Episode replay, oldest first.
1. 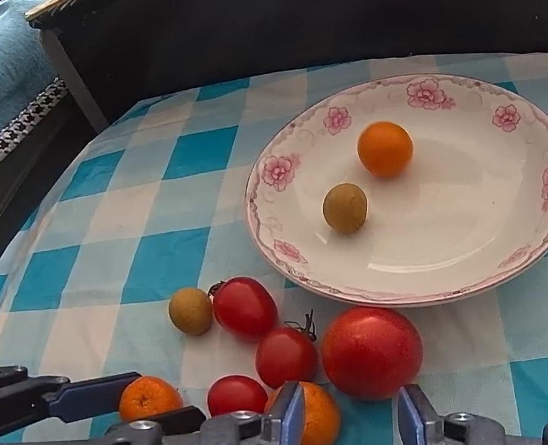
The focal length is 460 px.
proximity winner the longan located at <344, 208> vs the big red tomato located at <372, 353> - The big red tomato.
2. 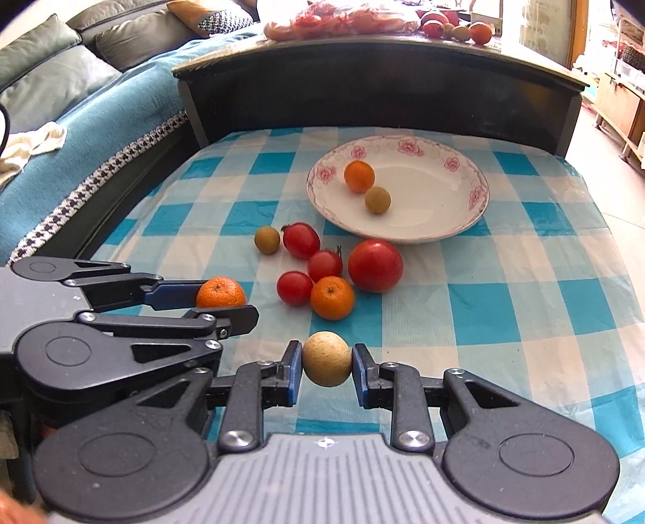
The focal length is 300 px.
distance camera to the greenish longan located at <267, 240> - 27 centimetres.
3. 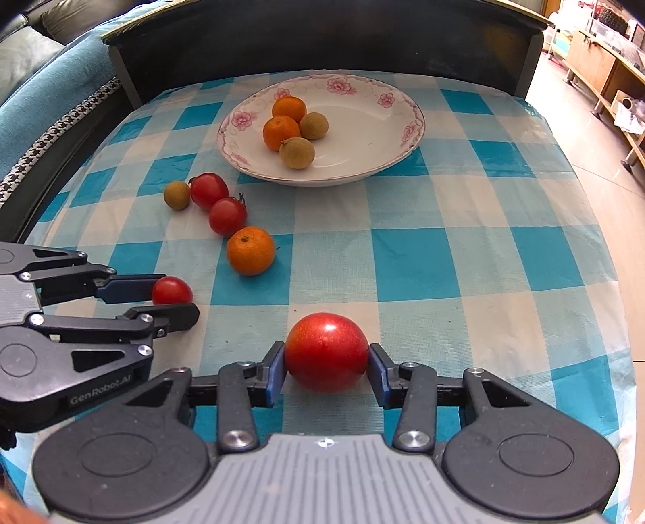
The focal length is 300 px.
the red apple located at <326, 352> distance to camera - 12 centimetres.
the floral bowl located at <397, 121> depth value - 25 centimetres.
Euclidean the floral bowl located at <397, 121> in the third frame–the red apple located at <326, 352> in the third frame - 23 centimetres.
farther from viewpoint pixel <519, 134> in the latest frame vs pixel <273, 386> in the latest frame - Pixel <519, 134> in the latest frame.
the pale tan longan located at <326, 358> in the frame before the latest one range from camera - 12 centimetres.
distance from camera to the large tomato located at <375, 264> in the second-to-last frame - 22 centimetres.
